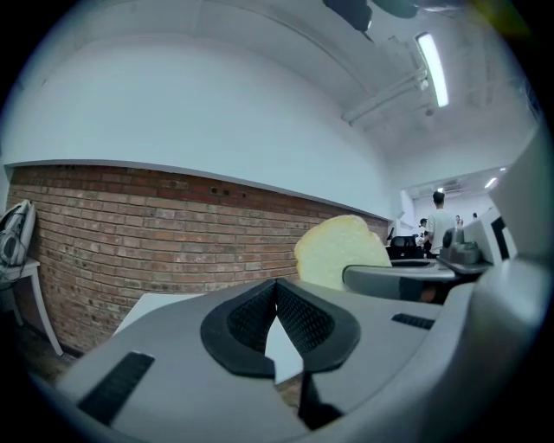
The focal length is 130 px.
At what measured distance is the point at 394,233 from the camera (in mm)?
2220

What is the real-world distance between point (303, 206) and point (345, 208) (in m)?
0.642

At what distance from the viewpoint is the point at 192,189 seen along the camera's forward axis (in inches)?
26.28

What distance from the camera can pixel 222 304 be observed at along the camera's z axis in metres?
0.067

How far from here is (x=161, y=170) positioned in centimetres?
57.3

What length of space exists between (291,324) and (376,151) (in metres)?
3.241

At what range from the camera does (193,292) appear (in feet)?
2.020

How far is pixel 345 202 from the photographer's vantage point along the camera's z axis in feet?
3.965

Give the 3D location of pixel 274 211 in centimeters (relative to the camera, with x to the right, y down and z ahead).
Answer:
(-1.6, -6.1, 93.6)

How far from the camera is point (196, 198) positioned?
67.9 cm

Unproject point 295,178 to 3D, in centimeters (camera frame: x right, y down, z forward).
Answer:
(13.1, -29.1, 89.0)

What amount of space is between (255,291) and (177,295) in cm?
80.5

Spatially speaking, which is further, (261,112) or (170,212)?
(261,112)

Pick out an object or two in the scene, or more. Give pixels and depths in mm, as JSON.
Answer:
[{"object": "bread", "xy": [338, 251], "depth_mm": 146}]

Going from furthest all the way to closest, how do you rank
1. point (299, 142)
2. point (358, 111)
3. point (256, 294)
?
point (358, 111)
point (299, 142)
point (256, 294)

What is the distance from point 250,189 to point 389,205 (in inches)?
109.59

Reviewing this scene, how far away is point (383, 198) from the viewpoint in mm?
1914

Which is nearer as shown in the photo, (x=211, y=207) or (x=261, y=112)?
(x=211, y=207)
